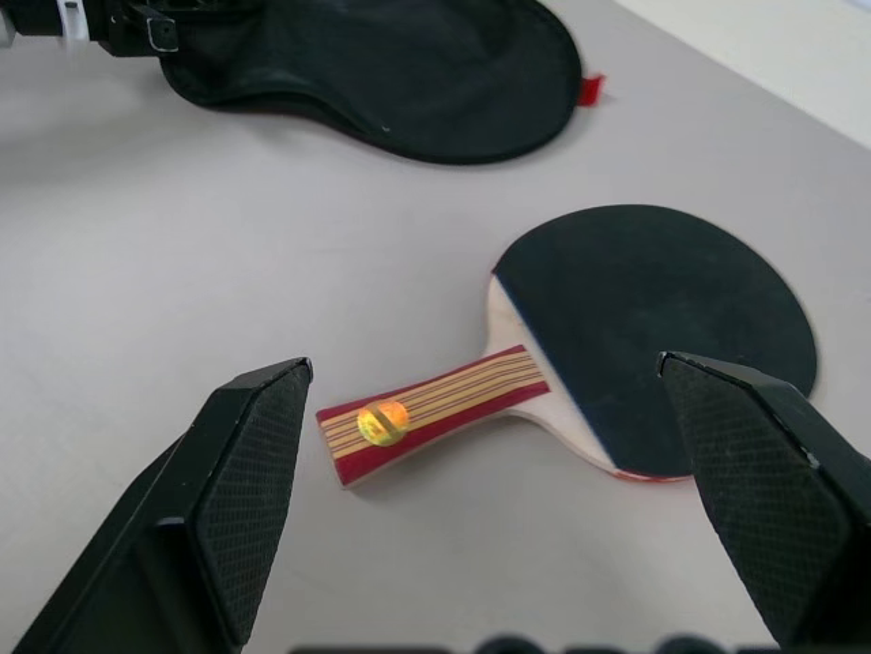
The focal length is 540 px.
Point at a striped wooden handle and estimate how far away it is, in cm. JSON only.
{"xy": [406, 418], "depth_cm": 19.9}
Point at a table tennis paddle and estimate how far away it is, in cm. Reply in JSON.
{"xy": [606, 286], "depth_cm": 25.2}
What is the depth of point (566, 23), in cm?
40.0
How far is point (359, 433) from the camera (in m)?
0.195
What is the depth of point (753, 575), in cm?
7.7
